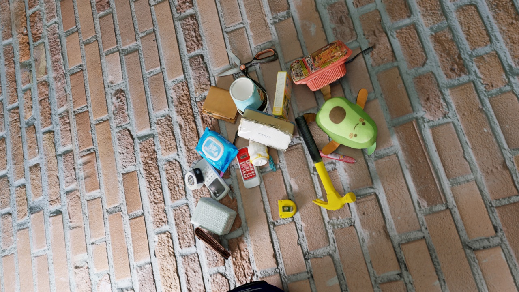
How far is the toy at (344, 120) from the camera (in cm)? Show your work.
Edge pixels: (305, 120), (373, 120)
Actual size across the view ≈ 20.4 cm
Size in pixels = 373 - 305 = 68 px
Focal length ≈ 370 px
Distance from the camera = focal length · actual size / size in pixels = 370 · 20.4 / 68 = 111.0 cm
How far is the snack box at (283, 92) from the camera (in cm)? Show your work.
Edge pixels: (286, 71), (280, 117)
Actual size across the view ≈ 14.7 cm
Size in pixels = √((286 - 280)² + (117 - 71)²) = 46 px
Distance from the camera = focal length · actual size / size in pixels = 370 · 14.7 / 46 = 118.2 cm
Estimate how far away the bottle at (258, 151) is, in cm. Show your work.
Edge pixels: (258, 142), (258, 166)
Actual size across the view ≈ 7.7 cm
Size in pixels = 166 - 142 = 24 px
Distance from the camera = focal length · actual size / size in pixels = 370 · 7.7 / 24 = 118.7 cm
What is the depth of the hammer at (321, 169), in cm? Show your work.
Edge pixels: (295, 118), (350, 203)
Actual size across the view ≈ 30.1 cm
Size in pixels = √((350 - 295)² + (203 - 118)²) = 101 px
Distance from the camera = focal length · actual size / size in pixels = 370 · 30.1 / 101 = 110.3 cm
